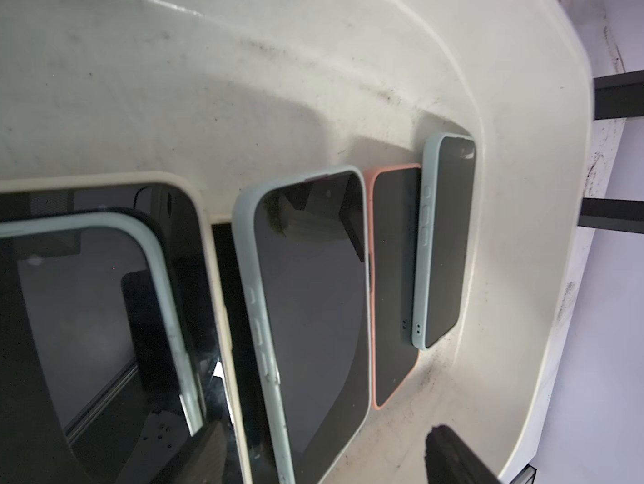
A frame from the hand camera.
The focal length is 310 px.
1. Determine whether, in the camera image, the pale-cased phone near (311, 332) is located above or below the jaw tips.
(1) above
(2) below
1
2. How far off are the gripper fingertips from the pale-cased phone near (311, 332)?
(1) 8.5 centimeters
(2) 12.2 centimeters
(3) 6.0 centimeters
3
